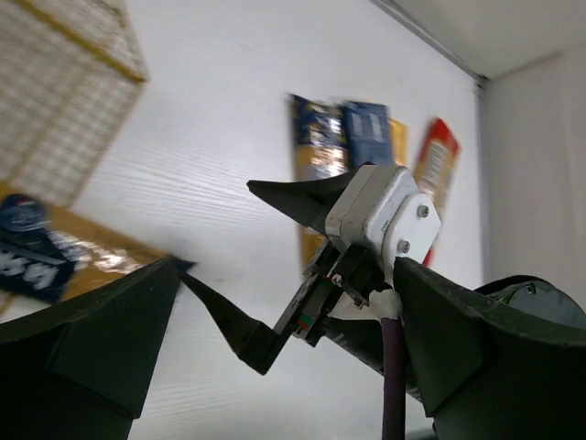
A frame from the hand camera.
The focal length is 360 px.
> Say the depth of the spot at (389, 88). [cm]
61.0 centimetres
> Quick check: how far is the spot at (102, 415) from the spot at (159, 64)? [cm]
37.4 centimetres
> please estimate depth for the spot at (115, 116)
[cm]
34.8 centimetres
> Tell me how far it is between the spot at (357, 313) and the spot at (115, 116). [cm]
30.8 centimetres
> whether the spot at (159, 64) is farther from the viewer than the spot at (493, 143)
nope
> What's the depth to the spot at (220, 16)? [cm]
43.1 centimetres
